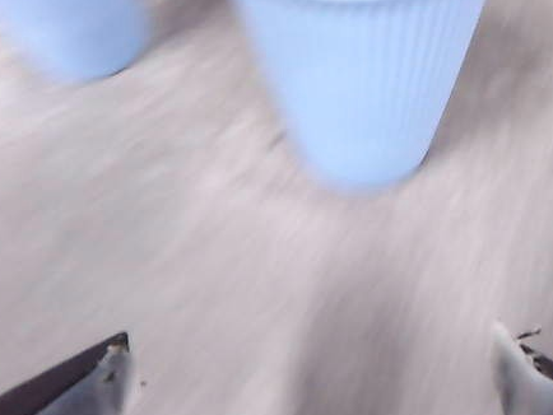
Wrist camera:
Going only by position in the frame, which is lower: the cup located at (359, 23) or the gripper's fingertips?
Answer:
The gripper's fingertips.
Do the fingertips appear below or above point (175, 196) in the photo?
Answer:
Below.
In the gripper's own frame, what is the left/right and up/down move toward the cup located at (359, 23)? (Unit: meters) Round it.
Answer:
0.01 m to the right and 0.07 m up.
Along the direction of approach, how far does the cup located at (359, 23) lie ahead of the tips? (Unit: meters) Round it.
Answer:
~0.04 m.
